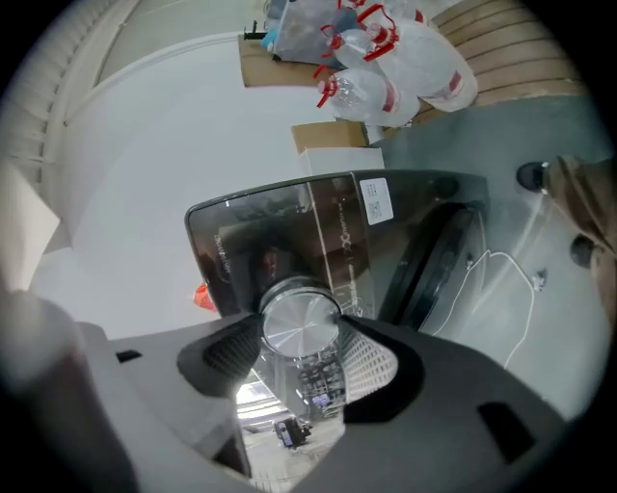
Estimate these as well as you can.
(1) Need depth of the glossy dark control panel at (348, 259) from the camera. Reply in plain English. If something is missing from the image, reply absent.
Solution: The camera is 121 mm from the glossy dark control panel at (348, 259).
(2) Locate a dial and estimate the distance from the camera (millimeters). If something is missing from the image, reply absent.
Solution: (300, 323), 105 mm
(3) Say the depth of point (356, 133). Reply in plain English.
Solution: Its depth is about 760 mm.
